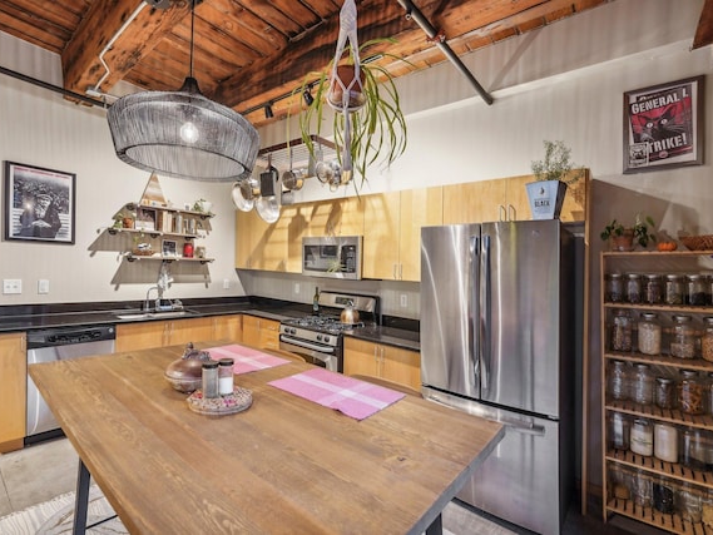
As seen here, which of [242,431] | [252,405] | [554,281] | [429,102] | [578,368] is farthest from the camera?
[429,102]

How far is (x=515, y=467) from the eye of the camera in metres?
2.20

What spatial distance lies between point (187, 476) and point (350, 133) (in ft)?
3.99

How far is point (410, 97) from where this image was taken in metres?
3.35

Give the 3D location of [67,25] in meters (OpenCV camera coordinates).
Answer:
(-2.31, -1.93, 2.94)

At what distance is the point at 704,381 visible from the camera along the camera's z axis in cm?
215

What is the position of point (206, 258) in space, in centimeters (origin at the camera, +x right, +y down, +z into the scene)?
(-174, -10, 431)

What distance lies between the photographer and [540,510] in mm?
2106

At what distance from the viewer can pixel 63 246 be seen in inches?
134

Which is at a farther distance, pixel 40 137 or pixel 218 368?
pixel 40 137

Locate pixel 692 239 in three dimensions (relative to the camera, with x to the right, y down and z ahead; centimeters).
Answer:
(174, -14, 205)

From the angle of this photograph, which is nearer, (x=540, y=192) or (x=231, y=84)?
(x=540, y=192)

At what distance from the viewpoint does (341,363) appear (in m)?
3.17

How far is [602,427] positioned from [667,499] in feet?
1.47

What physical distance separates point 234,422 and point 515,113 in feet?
9.11

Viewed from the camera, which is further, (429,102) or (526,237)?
(429,102)

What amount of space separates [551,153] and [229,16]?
8.02 ft

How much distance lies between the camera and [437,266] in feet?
8.19

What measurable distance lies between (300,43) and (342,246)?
5.47ft

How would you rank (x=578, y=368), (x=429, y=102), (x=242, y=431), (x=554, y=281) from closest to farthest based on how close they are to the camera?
(x=242, y=431) < (x=554, y=281) < (x=578, y=368) < (x=429, y=102)

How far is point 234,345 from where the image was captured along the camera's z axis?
2417mm

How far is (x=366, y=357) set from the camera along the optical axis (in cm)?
302

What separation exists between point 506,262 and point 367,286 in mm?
1714
